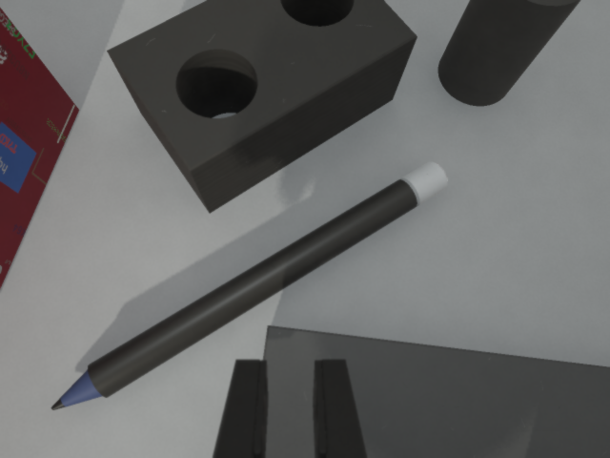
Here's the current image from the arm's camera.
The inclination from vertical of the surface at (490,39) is 0 degrees.
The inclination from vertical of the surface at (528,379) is 90 degrees.
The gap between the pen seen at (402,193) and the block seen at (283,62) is 23mm.
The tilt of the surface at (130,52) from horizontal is 0 degrees.
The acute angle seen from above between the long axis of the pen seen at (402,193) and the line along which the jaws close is 32 degrees.
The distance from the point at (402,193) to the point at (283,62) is 50mm.
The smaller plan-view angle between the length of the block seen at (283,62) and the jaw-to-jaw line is 35 degrees.
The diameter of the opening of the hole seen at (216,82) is 21mm.
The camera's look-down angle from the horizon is 72 degrees.
